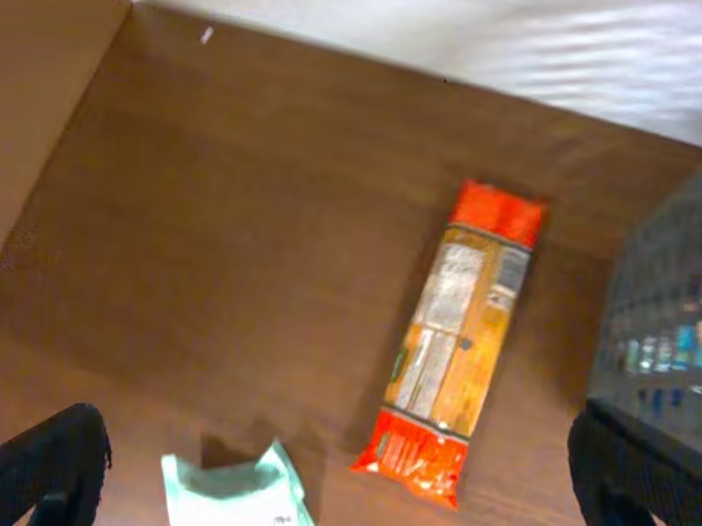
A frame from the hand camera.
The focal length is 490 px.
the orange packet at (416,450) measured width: 3.2 in
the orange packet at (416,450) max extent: 11.0 in
